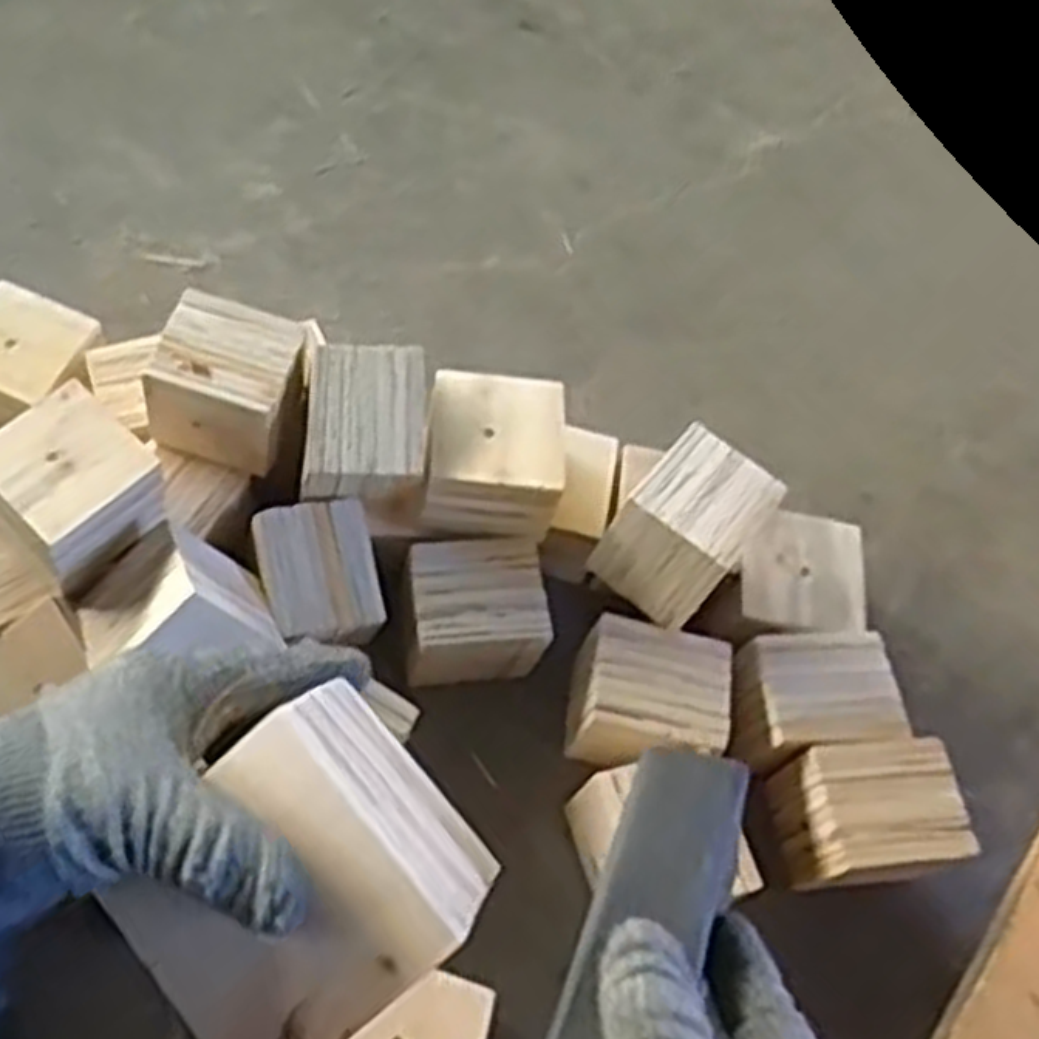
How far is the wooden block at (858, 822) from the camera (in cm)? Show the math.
Opposite edges: (762, 816), (970, 816)
True size ~ 14.4 cm
Apparent size = 970 - 762 = 208 px
Focal length ~ 1190 px
Depth = focal length * true size / apparent size = 1190 * 14.4 / 208 = 82.4 cm
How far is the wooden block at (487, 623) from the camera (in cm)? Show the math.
Opposite edges: (476, 539), (476, 682)
True size ~ 10.4 cm
Apparent size = 682 - 539 = 143 px
Depth = focal length * true size / apparent size = 1190 * 10.4 / 143 = 86.5 cm
